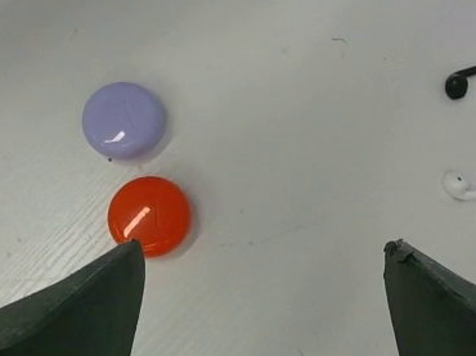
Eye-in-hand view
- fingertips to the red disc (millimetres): 159
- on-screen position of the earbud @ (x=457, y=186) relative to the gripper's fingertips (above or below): above
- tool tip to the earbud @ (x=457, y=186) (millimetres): 210
